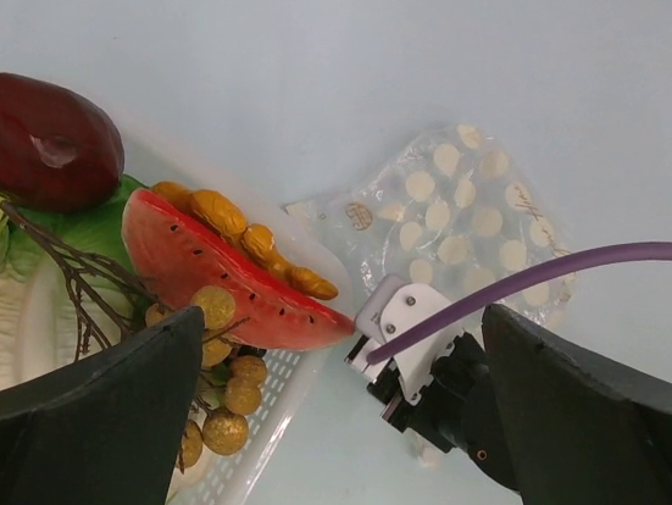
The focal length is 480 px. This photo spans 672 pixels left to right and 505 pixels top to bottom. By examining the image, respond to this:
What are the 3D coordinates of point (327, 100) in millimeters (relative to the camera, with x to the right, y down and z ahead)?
(-8, -149, 471)

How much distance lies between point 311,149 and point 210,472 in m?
0.29

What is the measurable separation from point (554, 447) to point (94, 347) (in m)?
0.24

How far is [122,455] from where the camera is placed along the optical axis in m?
0.10

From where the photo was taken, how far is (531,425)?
10.9 centimetres

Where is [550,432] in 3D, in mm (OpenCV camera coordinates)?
(45, 38, 98)

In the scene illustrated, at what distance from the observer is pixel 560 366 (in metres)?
0.09

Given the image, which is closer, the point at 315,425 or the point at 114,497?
the point at 114,497

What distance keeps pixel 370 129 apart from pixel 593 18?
0.36 m

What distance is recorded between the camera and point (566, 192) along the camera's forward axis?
532 mm

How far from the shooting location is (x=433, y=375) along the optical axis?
28.7cm

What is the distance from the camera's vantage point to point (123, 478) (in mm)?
96

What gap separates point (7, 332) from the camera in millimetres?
254

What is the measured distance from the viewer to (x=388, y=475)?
41.8 centimetres

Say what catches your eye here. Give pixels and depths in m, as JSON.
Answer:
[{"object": "tray", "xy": [284, 403], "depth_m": 0.308}, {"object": "dark red fruit", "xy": [39, 139], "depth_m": 0.255}, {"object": "red watermelon slice", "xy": [216, 273], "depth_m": 0.273}]

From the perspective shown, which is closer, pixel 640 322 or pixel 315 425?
pixel 315 425

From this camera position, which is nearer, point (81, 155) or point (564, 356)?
point (564, 356)

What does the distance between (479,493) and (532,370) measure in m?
0.40
